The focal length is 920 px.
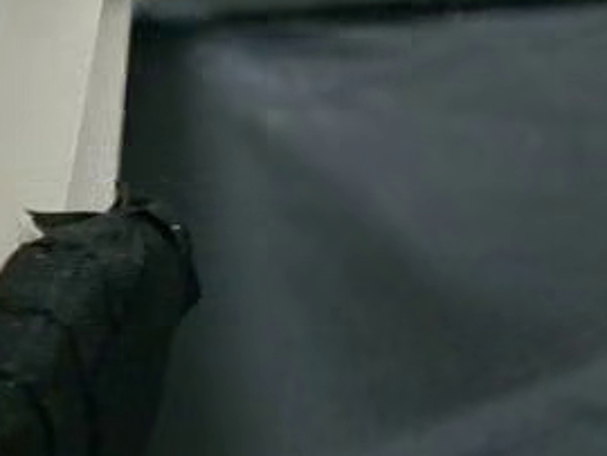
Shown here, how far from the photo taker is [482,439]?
0.264 m

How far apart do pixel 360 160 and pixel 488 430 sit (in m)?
0.165

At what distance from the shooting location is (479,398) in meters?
0.278

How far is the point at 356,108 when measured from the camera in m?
0.445

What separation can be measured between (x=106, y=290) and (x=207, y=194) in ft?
1.010

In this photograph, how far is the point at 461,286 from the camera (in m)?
0.325

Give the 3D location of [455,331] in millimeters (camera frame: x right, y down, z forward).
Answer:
(50, 35, 305)

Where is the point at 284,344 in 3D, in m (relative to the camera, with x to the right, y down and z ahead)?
(-0.006, 0.038, 0.306)

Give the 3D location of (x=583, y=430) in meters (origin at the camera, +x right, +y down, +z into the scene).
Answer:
(0.081, 0.059, 0.264)

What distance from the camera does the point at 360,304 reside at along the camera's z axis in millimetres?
320

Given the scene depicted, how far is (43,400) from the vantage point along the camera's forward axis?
2.81 inches

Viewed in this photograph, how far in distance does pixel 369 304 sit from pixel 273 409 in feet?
0.186

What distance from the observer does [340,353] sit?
299 mm

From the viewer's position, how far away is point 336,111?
444mm

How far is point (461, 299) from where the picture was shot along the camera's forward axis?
318 millimetres
